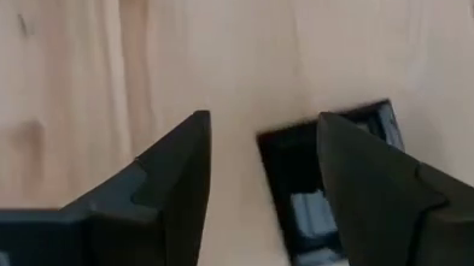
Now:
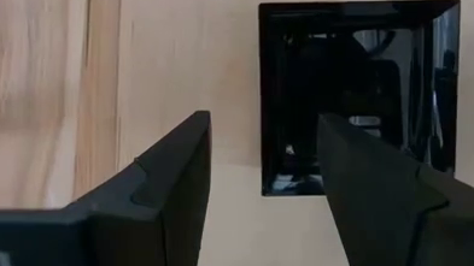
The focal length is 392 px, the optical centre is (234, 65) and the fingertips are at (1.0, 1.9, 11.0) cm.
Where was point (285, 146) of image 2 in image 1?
[299, 231]
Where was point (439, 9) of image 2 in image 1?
[377, 110]
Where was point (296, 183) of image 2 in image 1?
[315, 258]
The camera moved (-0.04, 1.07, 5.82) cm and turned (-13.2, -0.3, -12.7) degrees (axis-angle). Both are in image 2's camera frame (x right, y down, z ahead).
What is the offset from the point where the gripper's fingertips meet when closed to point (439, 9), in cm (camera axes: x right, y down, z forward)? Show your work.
In image 1: (377, 110)
Lens distortion: small
Without the rotation = (377, 110) rotated by (13.2, 0.3, 12.7) degrees = (375, 51)
Shift in x = 375 - 439 = -64 px
Pixels from centre = 375 - 234 = 141 px
Depth = (focal length × move right - pixels from centre × move ahead) / shift = (392 × (-0.04) - 141 × 5.82) / (-64) = (-15.68 - 820.62) / (-64) = -836.3 / (-64) = 13.1 cm
Right of the camera = (x - centre x) × depth / focal length = (439 - 234) × 13.1 / 392 = 6.9 cm
Down from the camera = (y - centre y) × depth / focal length = (9 - 65) × 13.1 / 392 = -1.9 cm
Offset = (right, down, depth) - fingertips = (6.9, -1.9, 13.1) - (1.0, 1.9, 11.0) = (5.9, -3.8, 2.1) cm
Between the fingers? no
